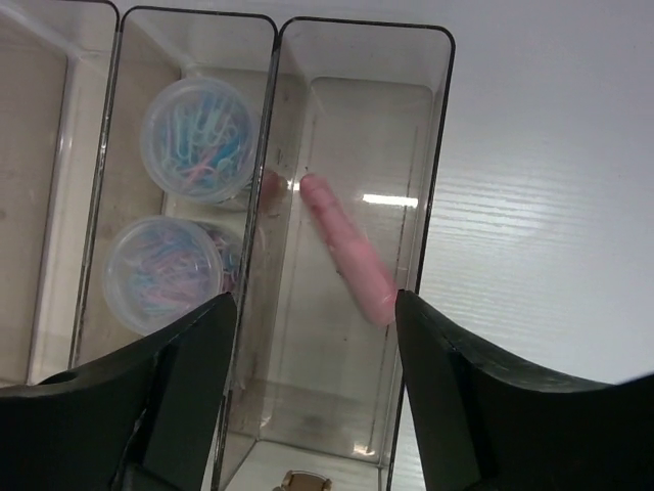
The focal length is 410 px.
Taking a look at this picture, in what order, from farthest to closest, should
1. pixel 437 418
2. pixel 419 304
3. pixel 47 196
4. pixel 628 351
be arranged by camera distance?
pixel 47 196, pixel 628 351, pixel 419 304, pixel 437 418

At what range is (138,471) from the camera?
7.4 cm

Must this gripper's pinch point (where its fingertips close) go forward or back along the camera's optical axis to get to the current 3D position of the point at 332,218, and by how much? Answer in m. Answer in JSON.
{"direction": "forward", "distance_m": 0.079}

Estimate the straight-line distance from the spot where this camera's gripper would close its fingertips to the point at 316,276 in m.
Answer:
0.084

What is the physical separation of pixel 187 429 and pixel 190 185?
13.0 cm

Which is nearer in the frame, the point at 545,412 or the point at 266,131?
the point at 545,412

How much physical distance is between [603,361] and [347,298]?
14.2 cm

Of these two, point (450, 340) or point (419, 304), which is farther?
point (419, 304)

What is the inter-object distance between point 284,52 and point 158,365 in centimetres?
15.2

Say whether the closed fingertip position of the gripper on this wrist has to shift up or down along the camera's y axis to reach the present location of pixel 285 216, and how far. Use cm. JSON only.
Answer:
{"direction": "up", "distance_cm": 3.8}

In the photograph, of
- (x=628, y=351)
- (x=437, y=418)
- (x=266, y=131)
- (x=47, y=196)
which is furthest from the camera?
(x=47, y=196)

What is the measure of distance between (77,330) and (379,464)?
17.8 centimetres

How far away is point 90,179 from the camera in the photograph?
0.256 m

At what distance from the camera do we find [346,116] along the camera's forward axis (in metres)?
0.230

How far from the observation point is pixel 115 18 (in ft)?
0.709

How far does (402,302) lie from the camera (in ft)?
0.447

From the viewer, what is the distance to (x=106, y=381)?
0.070 meters

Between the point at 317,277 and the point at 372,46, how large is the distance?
12.3 cm

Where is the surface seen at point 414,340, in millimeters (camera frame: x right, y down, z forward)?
(25, 27, 118)

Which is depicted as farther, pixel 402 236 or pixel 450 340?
pixel 402 236

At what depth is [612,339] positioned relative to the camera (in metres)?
0.215

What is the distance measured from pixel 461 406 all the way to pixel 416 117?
7.13 inches

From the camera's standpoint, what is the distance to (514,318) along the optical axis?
0.729 feet

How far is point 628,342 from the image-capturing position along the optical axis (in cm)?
21.4

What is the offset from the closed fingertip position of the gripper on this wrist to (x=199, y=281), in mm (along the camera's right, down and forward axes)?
(-58, -3, 48)

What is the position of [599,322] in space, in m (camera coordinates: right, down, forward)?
(0.146, 0.040, 0.216)

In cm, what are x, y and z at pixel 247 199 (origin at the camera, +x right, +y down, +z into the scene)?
(-4.3, -2.6, 21.6)
